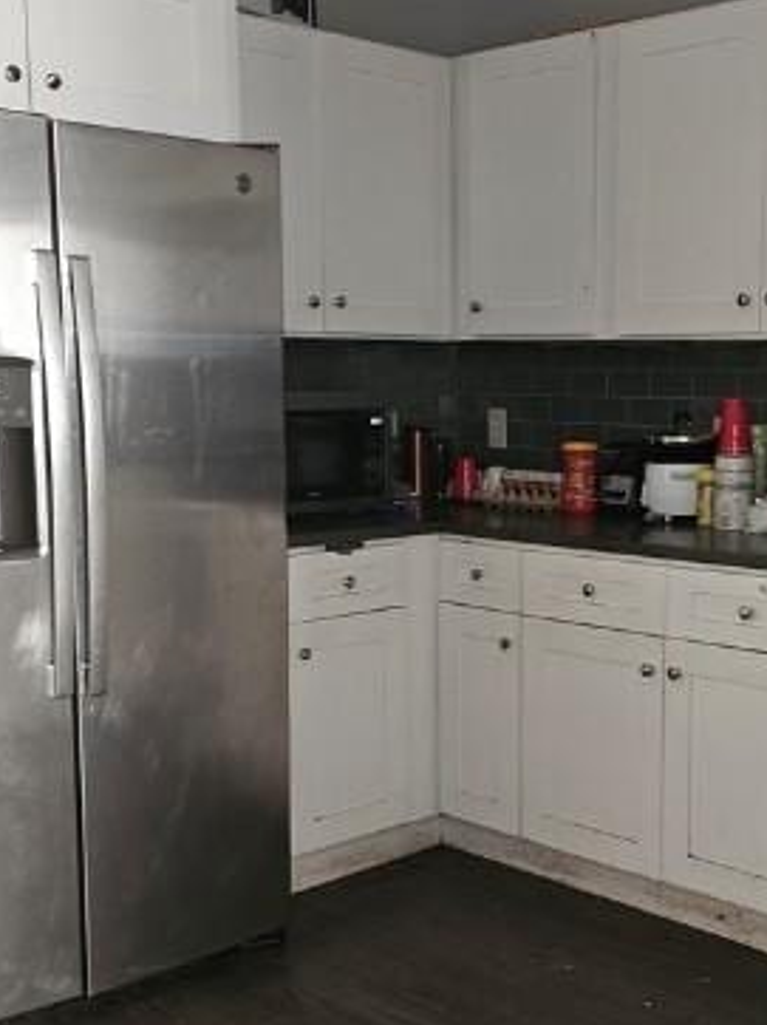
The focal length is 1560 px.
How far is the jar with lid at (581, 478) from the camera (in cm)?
428.9
